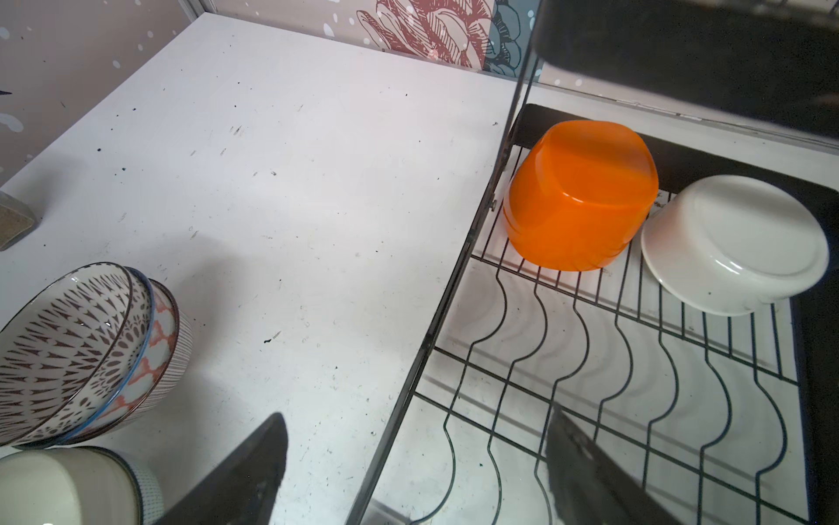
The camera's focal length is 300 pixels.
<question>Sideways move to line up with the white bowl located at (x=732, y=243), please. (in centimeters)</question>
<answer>right 24.2 cm</answer>
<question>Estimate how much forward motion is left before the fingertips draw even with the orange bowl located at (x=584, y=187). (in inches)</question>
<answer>6.1 in</answer>
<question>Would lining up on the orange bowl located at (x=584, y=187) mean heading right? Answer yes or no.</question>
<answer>yes</answer>
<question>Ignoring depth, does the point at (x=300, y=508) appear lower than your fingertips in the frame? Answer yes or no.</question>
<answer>yes</answer>
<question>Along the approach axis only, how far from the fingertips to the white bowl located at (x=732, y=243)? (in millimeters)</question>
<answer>140 mm</answer>
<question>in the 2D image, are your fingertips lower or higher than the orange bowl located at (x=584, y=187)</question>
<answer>lower</answer>
